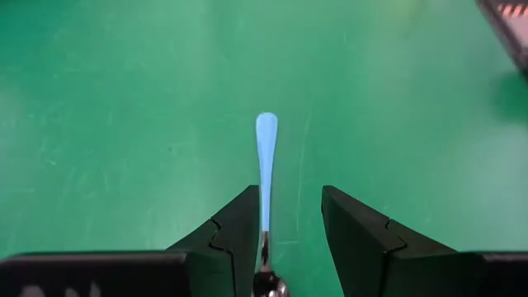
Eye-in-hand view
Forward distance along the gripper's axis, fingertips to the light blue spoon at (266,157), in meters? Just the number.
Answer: 0.096
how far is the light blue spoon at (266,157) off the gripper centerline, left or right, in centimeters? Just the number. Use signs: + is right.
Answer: -1.1
